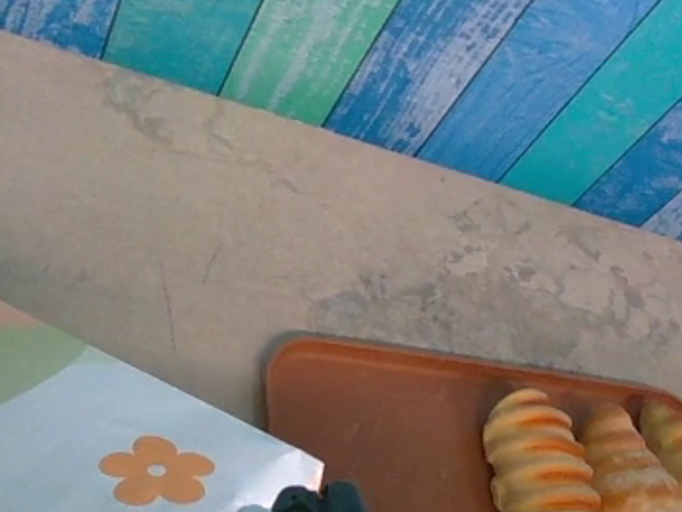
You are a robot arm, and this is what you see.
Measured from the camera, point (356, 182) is 601 millimetres away.
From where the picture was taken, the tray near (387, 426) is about 469 millimetres away.
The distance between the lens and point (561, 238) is 694 millimetres.
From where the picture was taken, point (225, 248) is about 496 millimetres away.
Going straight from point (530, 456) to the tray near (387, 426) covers 88 millimetres.
